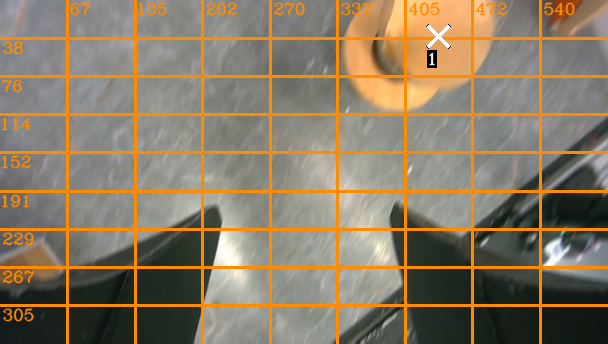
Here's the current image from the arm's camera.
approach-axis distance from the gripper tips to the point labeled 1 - 16.3 centimetres
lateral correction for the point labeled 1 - 10.7 centimetres to the right
